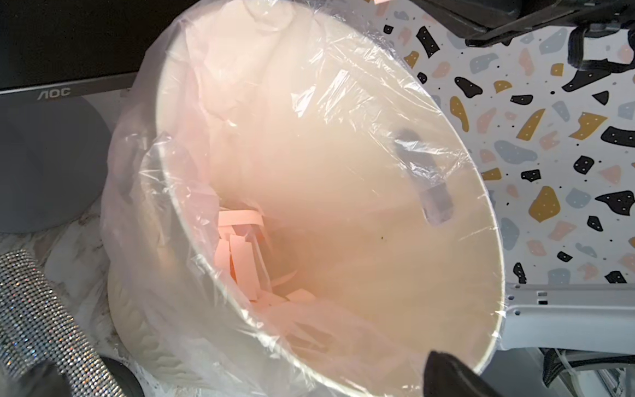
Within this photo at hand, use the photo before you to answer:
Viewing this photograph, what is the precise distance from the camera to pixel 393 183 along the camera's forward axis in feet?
1.136

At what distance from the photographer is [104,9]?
21.3cm

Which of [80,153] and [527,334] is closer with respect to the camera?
[80,153]

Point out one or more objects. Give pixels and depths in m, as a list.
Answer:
- lined bin (341, 209): 0.380 m
- glittery microphone (47, 338): 0.175 m

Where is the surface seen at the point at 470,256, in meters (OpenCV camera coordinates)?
(0.109, 0.039, 0.306)

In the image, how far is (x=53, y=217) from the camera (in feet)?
1.183

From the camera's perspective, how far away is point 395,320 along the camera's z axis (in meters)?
0.314

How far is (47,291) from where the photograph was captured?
0.616ft

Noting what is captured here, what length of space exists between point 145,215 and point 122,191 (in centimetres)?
2.0

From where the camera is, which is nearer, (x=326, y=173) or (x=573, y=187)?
(x=326, y=173)

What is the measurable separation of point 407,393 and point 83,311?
13.09 inches

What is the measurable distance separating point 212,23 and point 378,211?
224 millimetres

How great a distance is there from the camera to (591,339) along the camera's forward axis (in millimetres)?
479

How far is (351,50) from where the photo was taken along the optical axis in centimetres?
30.8

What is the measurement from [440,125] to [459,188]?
0.051 m

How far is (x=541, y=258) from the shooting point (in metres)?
0.789

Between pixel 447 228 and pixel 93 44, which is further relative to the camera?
pixel 447 228

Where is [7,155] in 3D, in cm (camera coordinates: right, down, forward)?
(-34.5, -4.4, 35.0)
